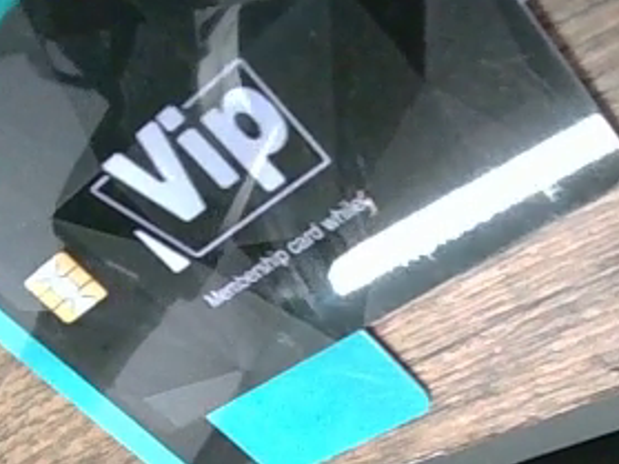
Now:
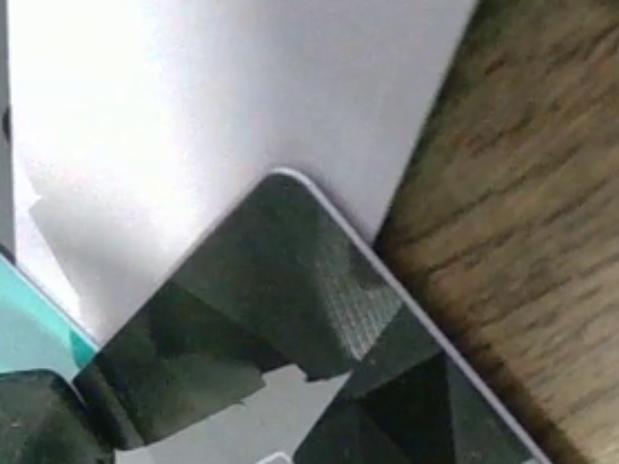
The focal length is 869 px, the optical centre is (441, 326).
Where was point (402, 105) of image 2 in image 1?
out of view
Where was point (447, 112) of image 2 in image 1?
out of view
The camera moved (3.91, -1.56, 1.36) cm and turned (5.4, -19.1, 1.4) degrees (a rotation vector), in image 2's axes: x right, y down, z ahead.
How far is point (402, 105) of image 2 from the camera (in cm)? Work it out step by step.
Match in image 1: out of view, so can't triangulate
Estimated depth ≈ 5.8 cm
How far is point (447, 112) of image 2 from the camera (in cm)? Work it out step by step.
Match in image 1: out of view, so can't triangulate
Estimated depth ≈ 5.8 cm
